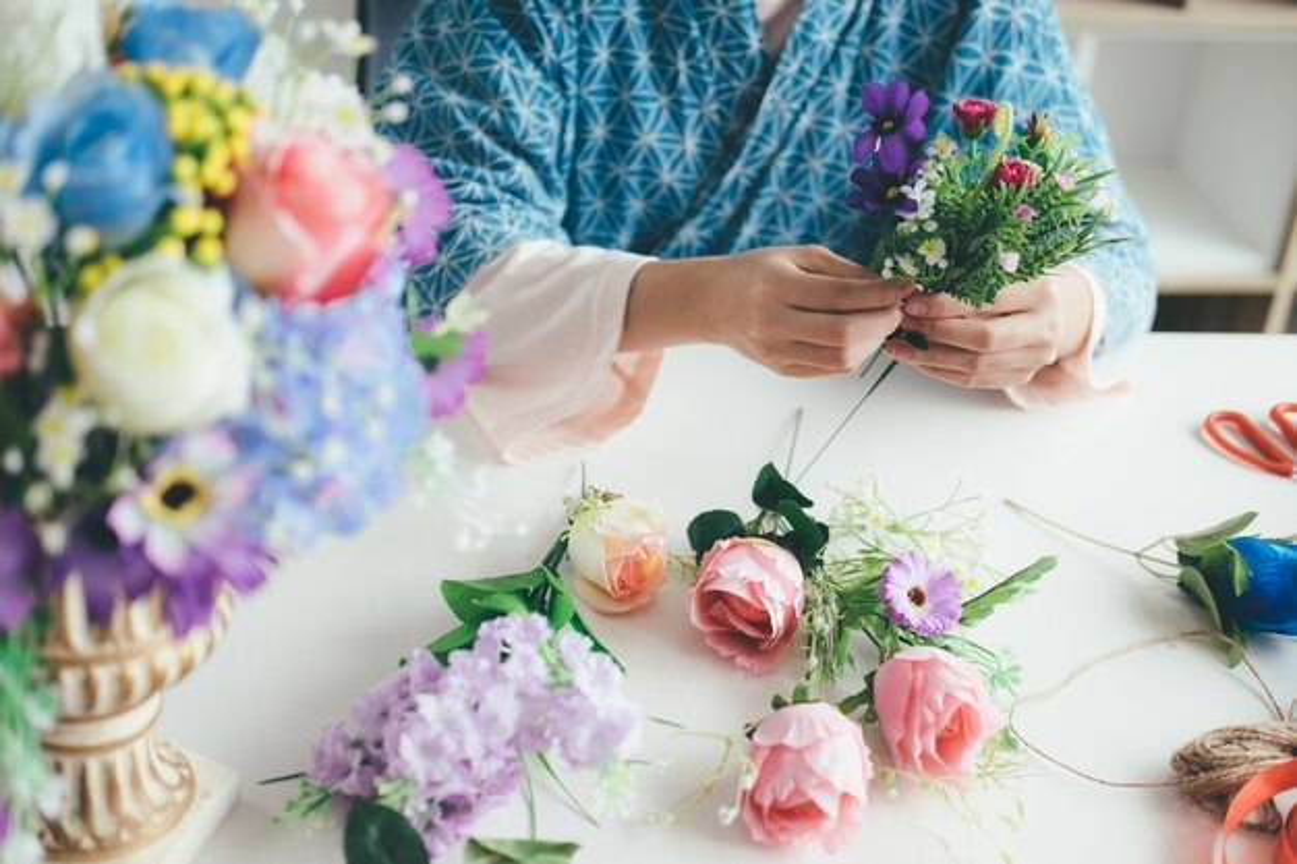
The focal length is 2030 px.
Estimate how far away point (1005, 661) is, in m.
1.202
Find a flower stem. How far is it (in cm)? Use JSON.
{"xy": [1090, 539], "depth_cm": 132.1}
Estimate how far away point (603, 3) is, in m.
1.536
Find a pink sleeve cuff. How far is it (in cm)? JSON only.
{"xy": [556, 349], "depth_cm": 140.8}
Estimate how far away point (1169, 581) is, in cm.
129.2
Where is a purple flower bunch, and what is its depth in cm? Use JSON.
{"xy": [475, 726], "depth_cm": 106.3}
